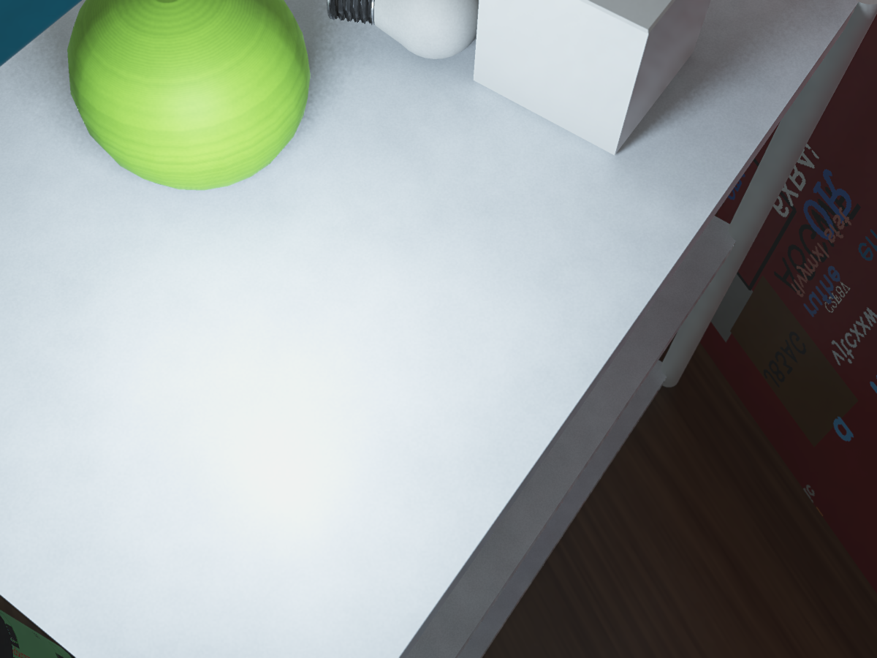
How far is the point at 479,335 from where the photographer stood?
1.023 ft

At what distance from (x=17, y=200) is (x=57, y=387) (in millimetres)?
73

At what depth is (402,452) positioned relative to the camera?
29.3 cm

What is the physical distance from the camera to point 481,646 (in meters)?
0.59

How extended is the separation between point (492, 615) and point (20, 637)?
26.5cm

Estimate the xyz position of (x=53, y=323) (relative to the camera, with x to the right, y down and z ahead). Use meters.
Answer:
(-0.120, -0.002, 0.311)

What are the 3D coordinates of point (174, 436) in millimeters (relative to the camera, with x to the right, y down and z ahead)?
(-78, 32, 294)

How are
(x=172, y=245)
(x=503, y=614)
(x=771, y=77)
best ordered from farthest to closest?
(x=503, y=614)
(x=771, y=77)
(x=172, y=245)

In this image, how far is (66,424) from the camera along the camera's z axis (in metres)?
0.29

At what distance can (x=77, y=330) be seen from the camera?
0.31 meters

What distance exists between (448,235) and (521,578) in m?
0.34

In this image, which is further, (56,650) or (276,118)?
(56,650)

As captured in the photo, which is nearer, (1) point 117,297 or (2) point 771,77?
(1) point 117,297

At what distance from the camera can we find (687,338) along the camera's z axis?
629 mm

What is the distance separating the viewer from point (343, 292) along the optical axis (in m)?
0.32

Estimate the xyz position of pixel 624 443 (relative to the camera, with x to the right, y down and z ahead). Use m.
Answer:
(0.125, 0.077, 0.669)

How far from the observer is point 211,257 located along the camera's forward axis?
1.061ft

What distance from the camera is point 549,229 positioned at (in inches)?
13.04

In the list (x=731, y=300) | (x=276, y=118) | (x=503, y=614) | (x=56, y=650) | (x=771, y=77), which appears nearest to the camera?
(x=276, y=118)

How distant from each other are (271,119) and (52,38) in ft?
0.40

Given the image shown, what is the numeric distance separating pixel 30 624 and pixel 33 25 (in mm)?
1362

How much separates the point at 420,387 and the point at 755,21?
0.650 ft
